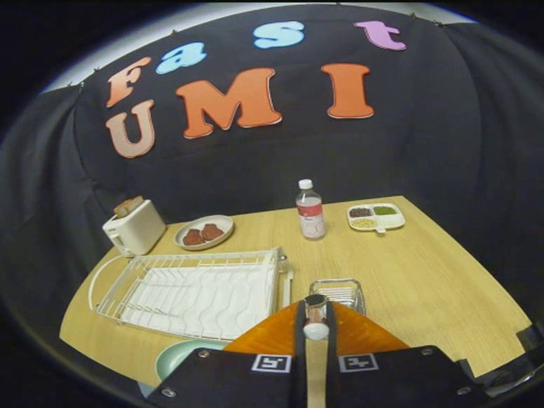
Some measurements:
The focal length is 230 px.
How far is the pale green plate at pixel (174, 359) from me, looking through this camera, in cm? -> Depth: 28.0 cm.
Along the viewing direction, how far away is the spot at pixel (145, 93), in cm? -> I'd estimate 62.8 cm.
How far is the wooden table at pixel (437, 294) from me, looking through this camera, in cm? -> I'd estimate 31.5 cm.
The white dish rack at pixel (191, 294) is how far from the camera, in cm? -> It's 45.4 cm away.
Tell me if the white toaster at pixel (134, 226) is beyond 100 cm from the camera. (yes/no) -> no
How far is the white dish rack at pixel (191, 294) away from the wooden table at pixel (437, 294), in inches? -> Roughly 20.1 in.
